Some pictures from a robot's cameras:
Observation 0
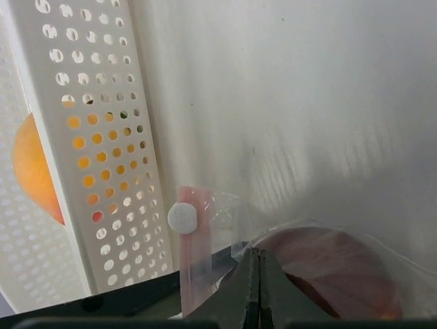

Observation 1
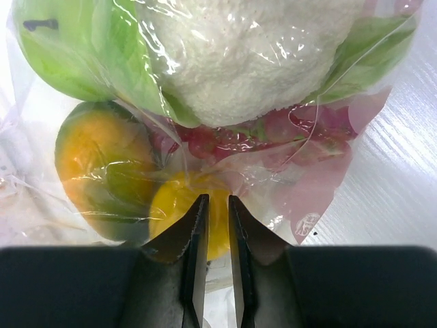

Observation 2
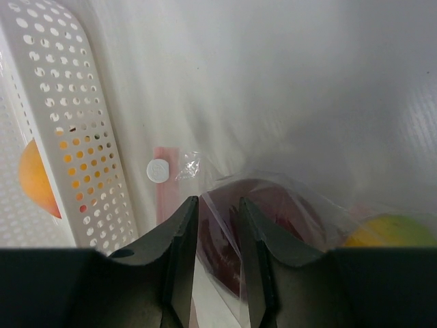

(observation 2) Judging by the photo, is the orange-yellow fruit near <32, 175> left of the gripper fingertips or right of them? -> left
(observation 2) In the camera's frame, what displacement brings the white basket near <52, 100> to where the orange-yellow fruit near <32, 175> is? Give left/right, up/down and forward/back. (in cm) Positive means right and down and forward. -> -3.3, +6.0, +2.4
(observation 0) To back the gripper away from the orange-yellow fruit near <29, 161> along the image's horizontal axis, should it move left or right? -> right
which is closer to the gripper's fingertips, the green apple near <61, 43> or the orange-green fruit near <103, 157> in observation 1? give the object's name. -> orange-green fruit
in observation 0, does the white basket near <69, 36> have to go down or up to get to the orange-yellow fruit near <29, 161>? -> down
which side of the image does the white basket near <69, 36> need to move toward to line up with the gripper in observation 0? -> right
